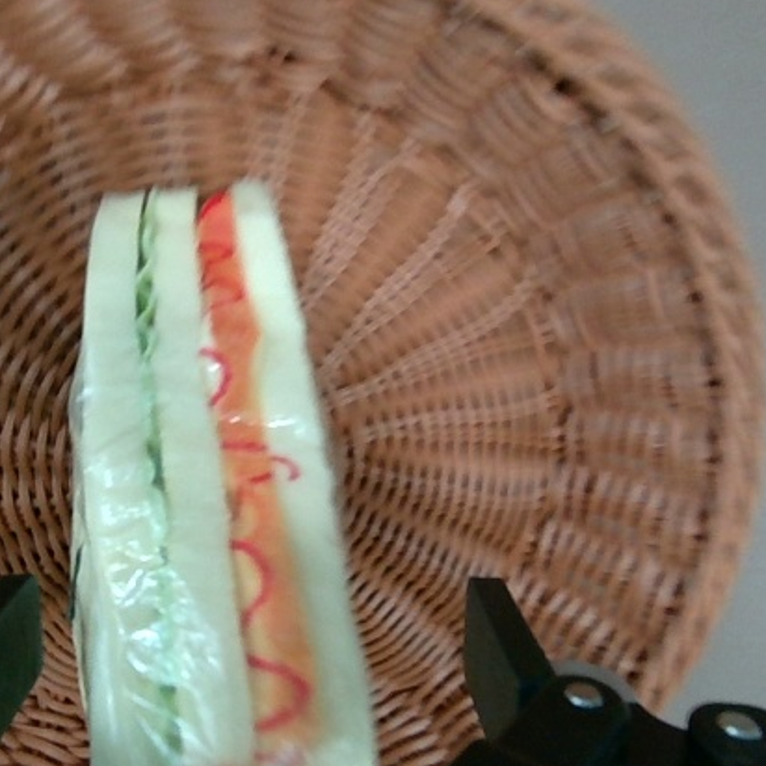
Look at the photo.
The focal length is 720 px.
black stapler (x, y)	Not in the image
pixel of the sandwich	(x=209, y=515)
